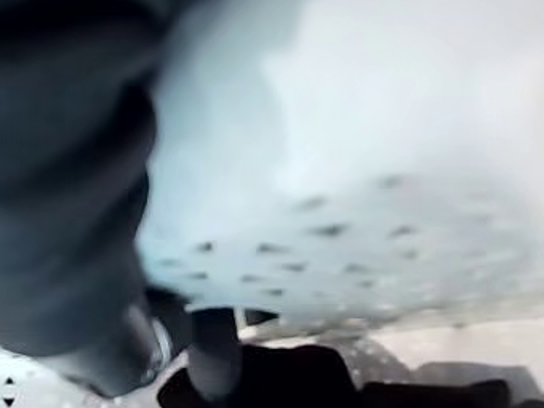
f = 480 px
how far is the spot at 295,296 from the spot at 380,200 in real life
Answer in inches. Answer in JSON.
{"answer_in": 2.1}

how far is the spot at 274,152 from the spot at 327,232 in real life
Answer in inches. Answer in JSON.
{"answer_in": 0.9}

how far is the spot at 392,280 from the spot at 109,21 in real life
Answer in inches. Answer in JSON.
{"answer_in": 3.6}

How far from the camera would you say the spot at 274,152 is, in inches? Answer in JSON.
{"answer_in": 2.8}

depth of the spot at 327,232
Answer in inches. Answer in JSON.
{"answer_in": 3.5}

